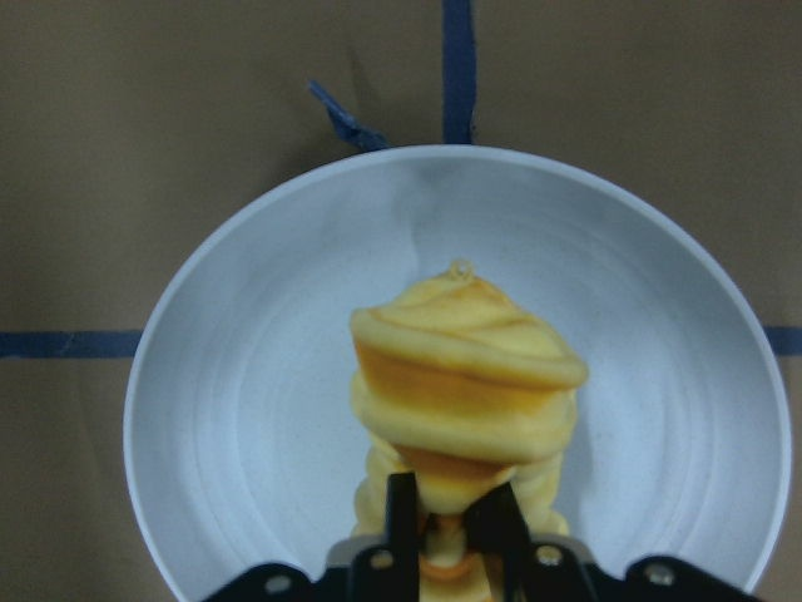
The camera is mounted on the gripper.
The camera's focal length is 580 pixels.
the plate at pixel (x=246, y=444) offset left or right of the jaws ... 0.067 m left
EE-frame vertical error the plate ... 0.002 m up
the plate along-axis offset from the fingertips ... 0.045 m
